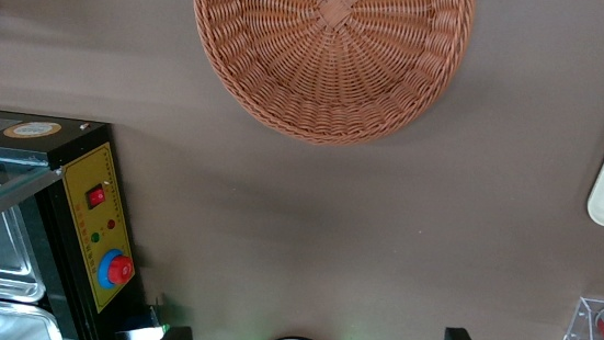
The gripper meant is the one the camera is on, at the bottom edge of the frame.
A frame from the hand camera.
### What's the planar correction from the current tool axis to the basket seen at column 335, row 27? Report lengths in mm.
6 millimetres to the left; 191 millimetres up

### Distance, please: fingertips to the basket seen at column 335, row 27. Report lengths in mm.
412 millimetres

